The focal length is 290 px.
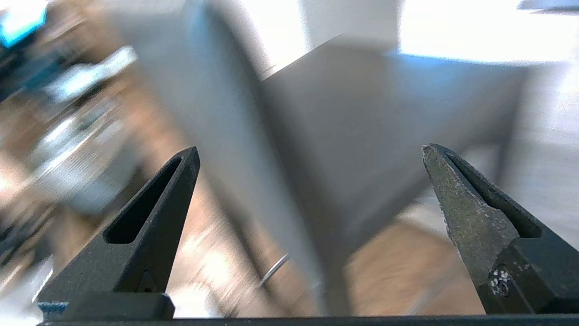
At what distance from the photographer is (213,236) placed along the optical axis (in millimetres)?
1146

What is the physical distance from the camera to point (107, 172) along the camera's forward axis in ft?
4.060

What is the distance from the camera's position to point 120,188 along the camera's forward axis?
4.237 feet

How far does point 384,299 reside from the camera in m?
0.755

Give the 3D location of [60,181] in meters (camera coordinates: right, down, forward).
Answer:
(-0.882, 0.072, 1.135)

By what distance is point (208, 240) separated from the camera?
3.729 ft

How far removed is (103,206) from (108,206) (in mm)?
20

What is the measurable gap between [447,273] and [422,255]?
73 mm

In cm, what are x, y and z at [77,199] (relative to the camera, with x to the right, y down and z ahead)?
(-86.3, 14.7, 119.5)

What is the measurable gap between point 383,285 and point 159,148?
54.16 inches

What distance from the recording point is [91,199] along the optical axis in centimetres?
122.1

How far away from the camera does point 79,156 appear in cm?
112.9

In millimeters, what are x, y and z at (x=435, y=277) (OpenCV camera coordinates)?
(383, 299, 764)

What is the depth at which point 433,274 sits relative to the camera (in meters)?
0.771

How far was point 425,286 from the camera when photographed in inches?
29.65
